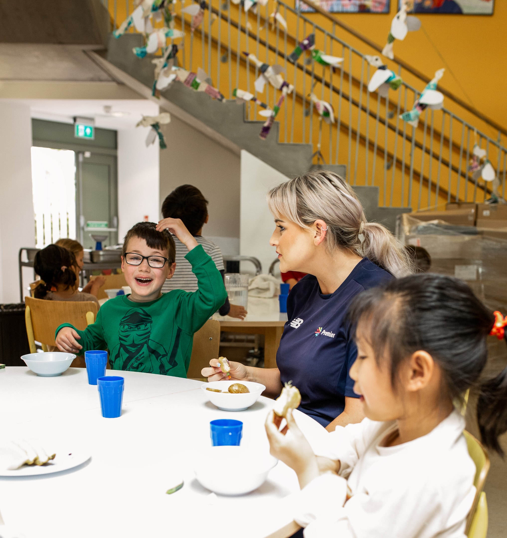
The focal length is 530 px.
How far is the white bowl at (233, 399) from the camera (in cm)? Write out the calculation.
Edge pixels: (200, 387), (265, 387)
Actual span ≈ 15.3 cm
Span in the image = 265 - 200 = 65 px
Distance from the camera = focal length · actual span / span in the image = 530 · 15.3 / 65 = 124.8 cm
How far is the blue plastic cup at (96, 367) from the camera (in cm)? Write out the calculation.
Edge pixels: (96, 350), (96, 385)
Actual span ≈ 9.6 cm
Span in the image = 385 - 350 = 35 px
Distance from the camera = focal length · actual span / span in the image = 530 · 9.6 / 35 = 145.4 cm
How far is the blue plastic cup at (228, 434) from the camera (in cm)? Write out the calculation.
Edge pixels: (210, 432), (242, 432)
Actual span ≈ 5.9 cm
Span in the image = 242 - 210 = 32 px
Distance from the camera = focal length · actual span / span in the image = 530 · 5.9 / 32 = 97.7 cm
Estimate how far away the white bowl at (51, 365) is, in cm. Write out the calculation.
Edge pixels: (20, 358), (75, 358)
Actual span ≈ 15.9 cm
Span in the image = 75 - 20 = 55 px
Distance from the camera = focal length · actual span / span in the image = 530 · 15.9 / 55 = 153.2 cm
